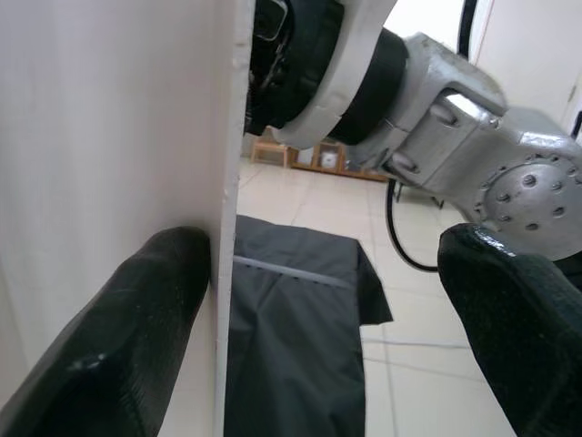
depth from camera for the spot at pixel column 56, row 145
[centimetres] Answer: 9.5 cm from the camera.
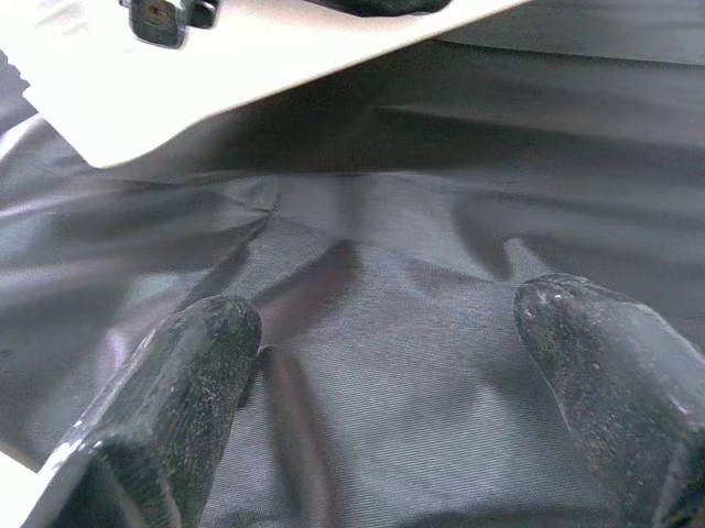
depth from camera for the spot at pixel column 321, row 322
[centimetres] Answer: 12.3 cm from the camera.
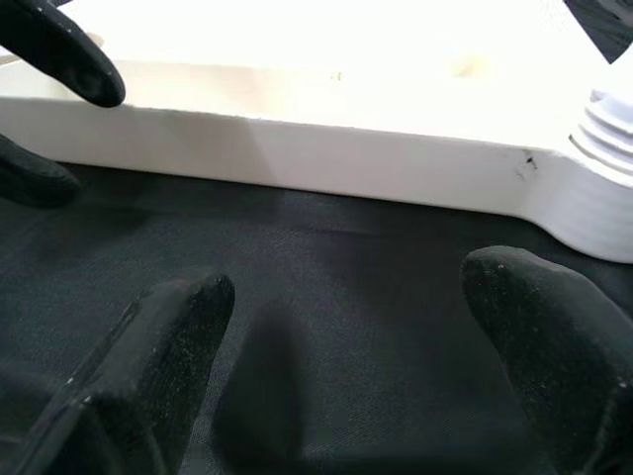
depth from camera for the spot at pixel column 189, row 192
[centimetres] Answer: 18.4 cm from the camera.
